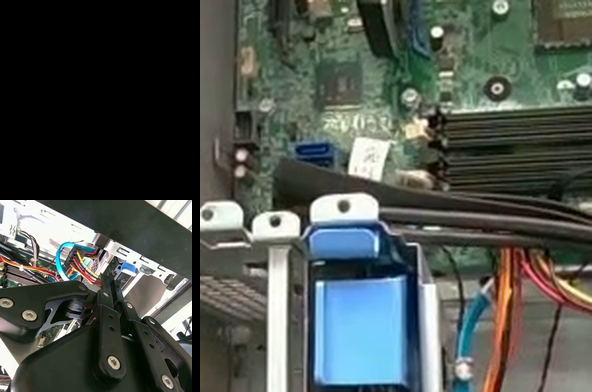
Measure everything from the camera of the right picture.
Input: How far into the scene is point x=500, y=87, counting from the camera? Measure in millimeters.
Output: about 356 mm
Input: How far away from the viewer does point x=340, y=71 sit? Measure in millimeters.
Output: about 368 mm
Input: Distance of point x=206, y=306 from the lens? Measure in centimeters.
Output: about 29.7 cm
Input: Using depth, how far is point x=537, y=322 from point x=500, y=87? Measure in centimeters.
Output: about 10.6 cm
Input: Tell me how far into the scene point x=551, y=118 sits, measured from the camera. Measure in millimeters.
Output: about 342 mm
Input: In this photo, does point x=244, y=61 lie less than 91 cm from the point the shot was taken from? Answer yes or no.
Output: yes
